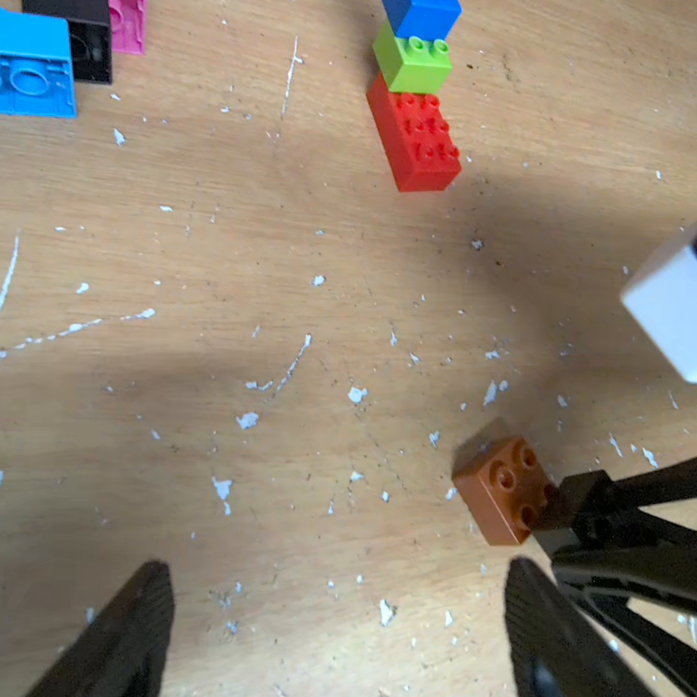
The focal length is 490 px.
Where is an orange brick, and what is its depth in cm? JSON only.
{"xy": [503, 486], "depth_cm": 20.6}
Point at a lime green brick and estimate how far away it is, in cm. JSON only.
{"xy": [415, 66], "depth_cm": 25.6}
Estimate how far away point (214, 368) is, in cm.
19.9
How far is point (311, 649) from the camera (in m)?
0.175
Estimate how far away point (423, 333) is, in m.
0.243
